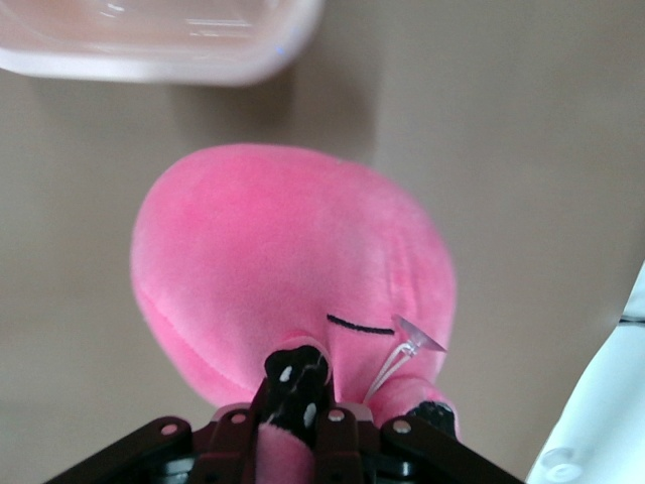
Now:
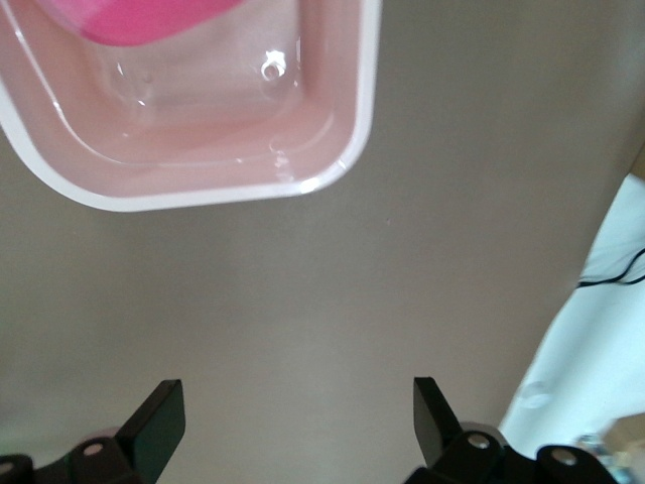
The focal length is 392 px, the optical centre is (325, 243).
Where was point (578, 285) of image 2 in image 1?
[621, 323]
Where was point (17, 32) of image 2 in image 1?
out of view
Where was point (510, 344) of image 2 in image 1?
[528, 388]
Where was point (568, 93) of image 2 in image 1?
[608, 57]
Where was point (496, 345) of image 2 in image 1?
[510, 386]
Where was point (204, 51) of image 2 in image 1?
out of view
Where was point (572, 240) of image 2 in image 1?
[612, 259]
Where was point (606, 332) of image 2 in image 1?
out of view
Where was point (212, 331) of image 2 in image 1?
hidden
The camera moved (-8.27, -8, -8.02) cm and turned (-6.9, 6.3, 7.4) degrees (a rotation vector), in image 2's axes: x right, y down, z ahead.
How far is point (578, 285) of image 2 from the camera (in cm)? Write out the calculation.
Same point in image 1: (621, 323)
Lens distortion: small
Without the rotation = (621, 323) rotated by (6.9, -6.3, -7.4) degrees = (560, 238)
Disparity in y = 238 − 285 = -47 px
Pixels from centre = 238 − 243 = -5 px
Depth = (focal length × move down − pixels from centre × move ahead) ÷ disparity = (392 × (-8) − (-5) × (-8.02)) ÷ (-47) = (-3136 − 40.1) ÷ (-47) = -3176.1 ÷ (-47) = 67.6 cm
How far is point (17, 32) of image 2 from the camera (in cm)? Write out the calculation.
Same point in image 1: out of view, so can't triangulate
Depth by eye ≈ 23.9 cm
